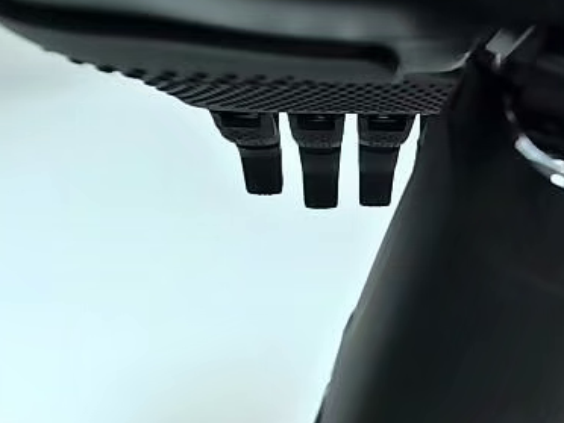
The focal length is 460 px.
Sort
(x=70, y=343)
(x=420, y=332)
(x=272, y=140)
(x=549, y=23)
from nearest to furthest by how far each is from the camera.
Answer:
(x=549, y=23) → (x=420, y=332) → (x=272, y=140) → (x=70, y=343)

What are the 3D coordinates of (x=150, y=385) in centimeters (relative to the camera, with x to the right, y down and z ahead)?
(-14.5, 19.8, 56.5)

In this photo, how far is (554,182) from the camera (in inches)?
2.24

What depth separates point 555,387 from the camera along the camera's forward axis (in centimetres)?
7.0

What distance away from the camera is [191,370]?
57.1 centimetres

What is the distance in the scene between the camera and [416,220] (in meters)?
0.07

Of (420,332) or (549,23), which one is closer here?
(549,23)

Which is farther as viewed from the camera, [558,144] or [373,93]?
[373,93]

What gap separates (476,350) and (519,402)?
0.041 feet

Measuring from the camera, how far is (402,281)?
0.253ft

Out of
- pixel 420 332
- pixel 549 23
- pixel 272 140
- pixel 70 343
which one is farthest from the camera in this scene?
pixel 70 343

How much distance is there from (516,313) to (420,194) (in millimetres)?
24

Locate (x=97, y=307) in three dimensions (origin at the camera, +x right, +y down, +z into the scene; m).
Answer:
(-0.228, 0.121, 0.640)

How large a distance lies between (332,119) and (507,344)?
91 mm

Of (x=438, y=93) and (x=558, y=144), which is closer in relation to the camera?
(x=558, y=144)

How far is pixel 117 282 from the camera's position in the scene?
0.66 m

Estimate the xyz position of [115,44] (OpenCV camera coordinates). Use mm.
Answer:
(-23, -23, 69)

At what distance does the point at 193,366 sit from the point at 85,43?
1.804 ft

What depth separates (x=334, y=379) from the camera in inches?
3.89

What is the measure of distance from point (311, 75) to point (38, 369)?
0.62 m

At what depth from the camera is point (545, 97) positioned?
0.06 meters

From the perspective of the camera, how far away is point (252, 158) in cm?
17.6

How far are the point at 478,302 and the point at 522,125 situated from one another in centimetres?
2.8
